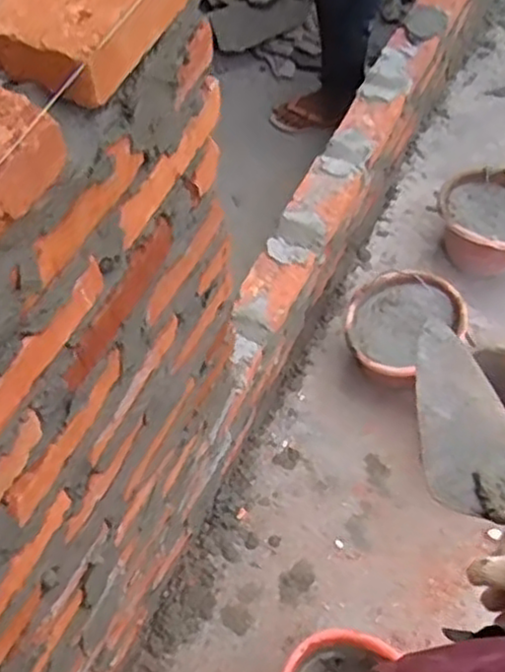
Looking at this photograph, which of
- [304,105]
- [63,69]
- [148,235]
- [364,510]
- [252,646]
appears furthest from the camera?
[304,105]

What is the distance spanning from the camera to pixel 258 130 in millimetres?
2033

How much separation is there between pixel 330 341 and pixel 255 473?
36.2cm

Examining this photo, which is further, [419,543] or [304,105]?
[304,105]

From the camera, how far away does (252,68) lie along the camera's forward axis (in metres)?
2.105

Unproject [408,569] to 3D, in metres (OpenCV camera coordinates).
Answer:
(0.306, 0.457, 1.374)

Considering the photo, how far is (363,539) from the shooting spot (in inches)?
55.46

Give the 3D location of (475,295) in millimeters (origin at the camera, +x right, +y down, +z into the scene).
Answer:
(508, -89, 1675)

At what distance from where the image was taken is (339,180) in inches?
60.63

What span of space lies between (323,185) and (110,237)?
0.958 m

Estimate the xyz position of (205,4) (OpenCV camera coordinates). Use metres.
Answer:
(-0.138, -0.948, 2.187)

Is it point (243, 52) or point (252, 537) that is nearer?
point (252, 537)

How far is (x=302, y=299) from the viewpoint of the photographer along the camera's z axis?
1470 mm

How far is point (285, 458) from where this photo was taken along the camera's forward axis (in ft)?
4.902

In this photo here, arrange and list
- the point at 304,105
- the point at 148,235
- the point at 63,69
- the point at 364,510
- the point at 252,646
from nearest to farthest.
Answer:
the point at 63,69, the point at 148,235, the point at 252,646, the point at 364,510, the point at 304,105

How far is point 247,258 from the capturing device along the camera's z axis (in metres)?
1.684

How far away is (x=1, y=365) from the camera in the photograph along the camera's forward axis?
53.8 cm

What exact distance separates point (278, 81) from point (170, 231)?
4.843 feet

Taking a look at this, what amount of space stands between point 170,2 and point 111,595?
2.548 ft

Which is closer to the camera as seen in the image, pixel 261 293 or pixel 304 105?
pixel 261 293

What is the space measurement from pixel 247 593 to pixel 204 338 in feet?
2.001

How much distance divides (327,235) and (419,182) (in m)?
0.547

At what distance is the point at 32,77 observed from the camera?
541mm
